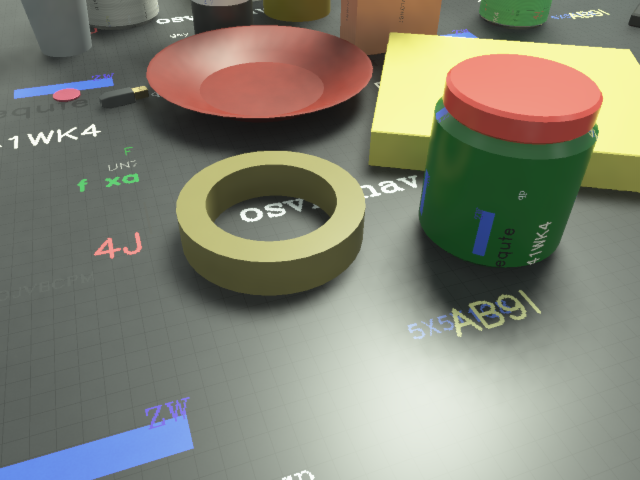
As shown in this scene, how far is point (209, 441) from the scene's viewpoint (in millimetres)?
245

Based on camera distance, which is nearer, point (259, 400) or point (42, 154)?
point (259, 400)

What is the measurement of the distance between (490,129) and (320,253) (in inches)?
4.09

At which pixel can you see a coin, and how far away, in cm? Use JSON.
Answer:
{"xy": [66, 95], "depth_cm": 48.4}

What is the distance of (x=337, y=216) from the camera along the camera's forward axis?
1.070ft

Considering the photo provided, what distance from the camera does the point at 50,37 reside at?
536mm

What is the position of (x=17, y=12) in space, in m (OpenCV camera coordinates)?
(-0.334, -0.251, 0.642)

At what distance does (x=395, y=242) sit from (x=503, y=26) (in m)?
0.394

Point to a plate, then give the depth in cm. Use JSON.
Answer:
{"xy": [259, 72], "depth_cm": 52.1}

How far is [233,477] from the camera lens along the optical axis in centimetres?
23.3

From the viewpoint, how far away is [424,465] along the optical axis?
0.238 metres

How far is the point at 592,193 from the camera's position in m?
0.390

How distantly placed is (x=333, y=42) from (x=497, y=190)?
0.297 m

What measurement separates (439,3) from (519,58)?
26.8 centimetres

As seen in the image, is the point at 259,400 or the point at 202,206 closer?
the point at 259,400

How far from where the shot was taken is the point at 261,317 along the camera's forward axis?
0.299 meters

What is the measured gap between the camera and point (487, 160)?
0.937 feet

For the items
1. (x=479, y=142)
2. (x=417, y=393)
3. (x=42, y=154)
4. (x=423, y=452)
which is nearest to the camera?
(x=423, y=452)

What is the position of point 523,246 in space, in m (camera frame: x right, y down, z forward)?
(0.110, 0.004, 0.314)
